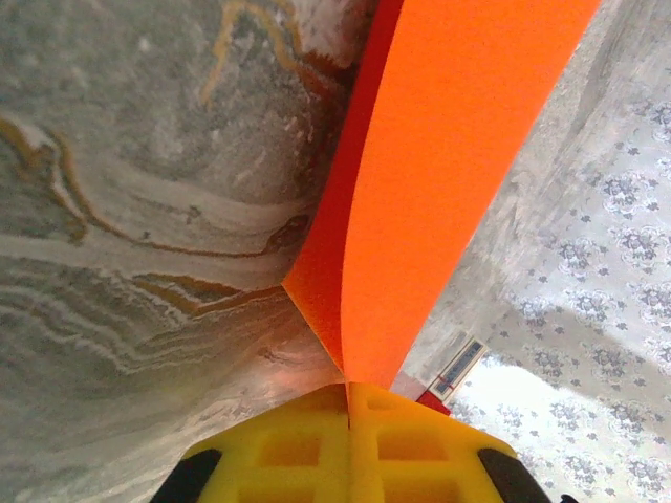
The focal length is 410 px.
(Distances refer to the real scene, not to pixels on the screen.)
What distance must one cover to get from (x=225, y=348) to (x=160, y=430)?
0.020 m

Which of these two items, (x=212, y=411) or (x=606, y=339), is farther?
(x=606, y=339)

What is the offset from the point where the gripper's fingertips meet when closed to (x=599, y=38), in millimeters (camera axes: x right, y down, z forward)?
(100, -119, 66)

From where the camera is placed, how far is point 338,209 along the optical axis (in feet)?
0.240

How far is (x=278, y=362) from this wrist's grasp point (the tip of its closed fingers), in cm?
2.1

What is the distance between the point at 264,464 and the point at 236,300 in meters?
0.028

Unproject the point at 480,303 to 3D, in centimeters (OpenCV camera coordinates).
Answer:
(11.5, 4.2, 33.8)

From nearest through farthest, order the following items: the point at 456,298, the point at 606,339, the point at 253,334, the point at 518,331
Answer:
1. the point at 253,334
2. the point at 456,298
3. the point at 606,339
4. the point at 518,331

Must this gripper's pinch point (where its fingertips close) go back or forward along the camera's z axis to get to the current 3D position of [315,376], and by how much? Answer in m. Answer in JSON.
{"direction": "forward", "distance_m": 0.038}

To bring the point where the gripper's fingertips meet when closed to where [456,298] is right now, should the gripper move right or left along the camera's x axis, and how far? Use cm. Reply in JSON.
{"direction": "right", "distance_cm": 6.7}

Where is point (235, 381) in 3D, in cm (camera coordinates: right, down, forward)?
(-2.4, 2.9, 9.2)

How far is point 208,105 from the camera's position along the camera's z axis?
4.8 cm

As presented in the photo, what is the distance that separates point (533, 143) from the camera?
0.173 m

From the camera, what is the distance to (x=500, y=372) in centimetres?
71.4

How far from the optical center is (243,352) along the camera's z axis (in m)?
0.088

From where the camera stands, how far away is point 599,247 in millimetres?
628

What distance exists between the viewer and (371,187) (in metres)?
0.079

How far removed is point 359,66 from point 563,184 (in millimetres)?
301

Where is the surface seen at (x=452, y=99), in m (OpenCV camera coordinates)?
(0.023, -0.032, 0.084)

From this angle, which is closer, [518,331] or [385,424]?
[385,424]

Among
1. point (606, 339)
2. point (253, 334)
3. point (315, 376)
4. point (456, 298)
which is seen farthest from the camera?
point (606, 339)

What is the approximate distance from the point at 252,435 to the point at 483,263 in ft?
0.671

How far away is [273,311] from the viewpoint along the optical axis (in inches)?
3.44

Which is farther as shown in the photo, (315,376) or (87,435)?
(315,376)

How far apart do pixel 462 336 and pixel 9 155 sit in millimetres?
379

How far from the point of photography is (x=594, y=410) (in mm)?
629

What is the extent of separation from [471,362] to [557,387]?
1.108 ft
